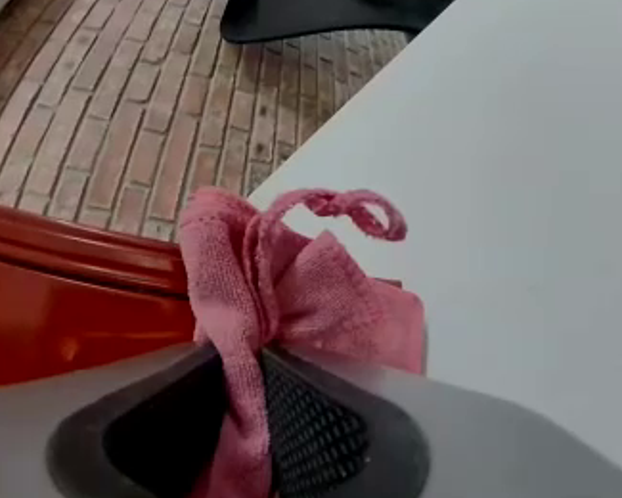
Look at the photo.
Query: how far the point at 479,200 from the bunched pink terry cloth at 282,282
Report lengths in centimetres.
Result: about 13.3 centimeters
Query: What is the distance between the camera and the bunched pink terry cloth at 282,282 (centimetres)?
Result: about 11.1 centimeters
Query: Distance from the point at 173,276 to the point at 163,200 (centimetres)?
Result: about 44.3 centimeters
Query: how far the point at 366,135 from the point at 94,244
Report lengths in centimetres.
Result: about 24.7 centimeters
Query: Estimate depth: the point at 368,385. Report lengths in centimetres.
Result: about 8.2 centimeters
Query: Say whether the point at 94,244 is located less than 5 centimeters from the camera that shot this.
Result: no
